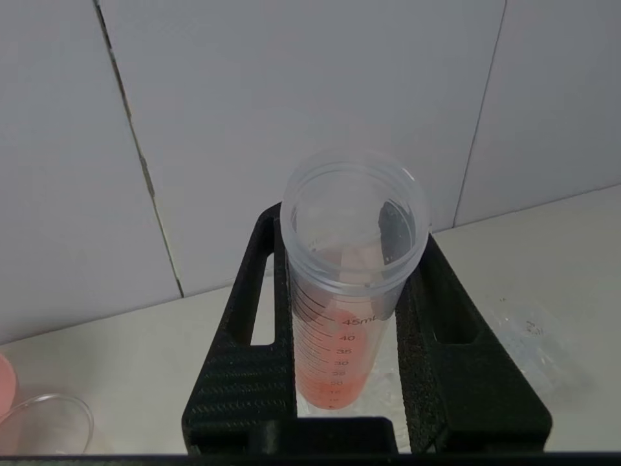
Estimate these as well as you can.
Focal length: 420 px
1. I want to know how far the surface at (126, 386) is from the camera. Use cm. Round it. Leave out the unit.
44
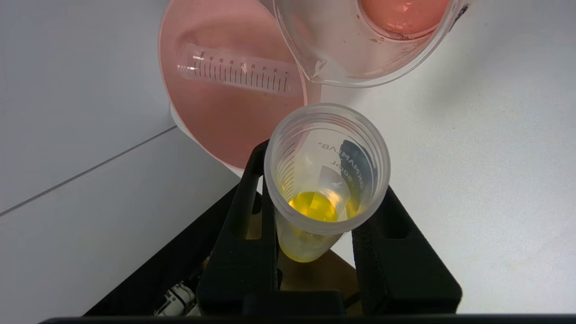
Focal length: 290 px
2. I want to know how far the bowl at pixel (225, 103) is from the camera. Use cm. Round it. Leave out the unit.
30
